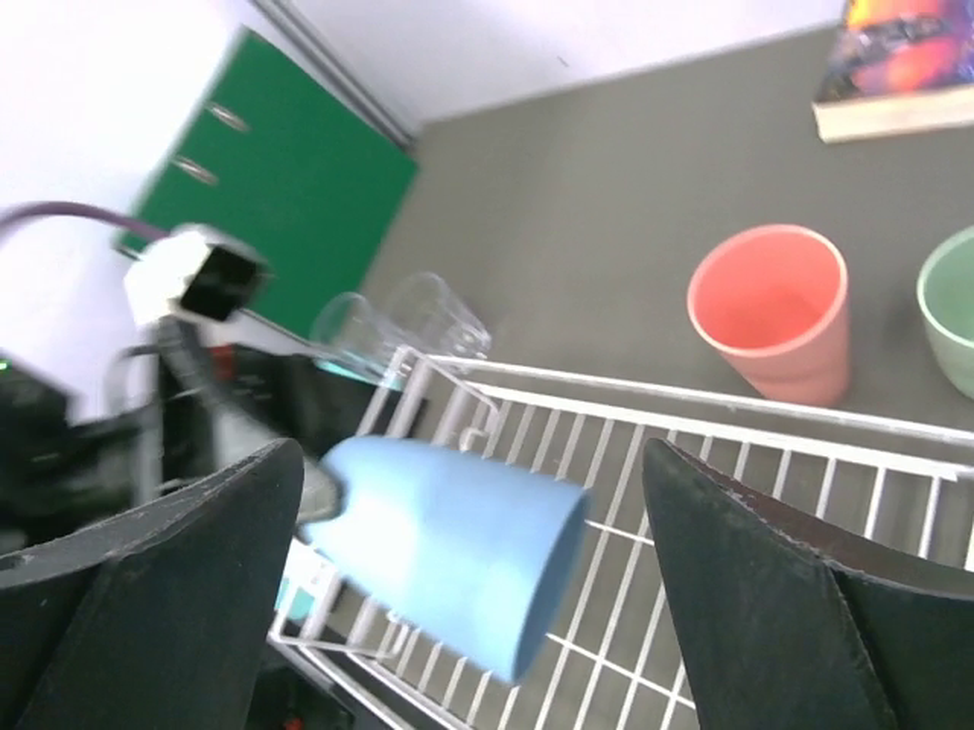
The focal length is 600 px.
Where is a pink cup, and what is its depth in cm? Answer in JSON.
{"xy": [766, 297], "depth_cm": 41.3}
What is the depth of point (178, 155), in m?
0.689
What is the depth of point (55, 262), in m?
0.680
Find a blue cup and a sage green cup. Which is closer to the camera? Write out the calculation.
Blue cup: pixel (461, 540), depth ≈ 21.9 cm
Sage green cup: pixel (945, 285), depth ≈ 34.5 cm
Comparison: 21.9 < 34.5
Answer: blue cup
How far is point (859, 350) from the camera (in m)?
0.424
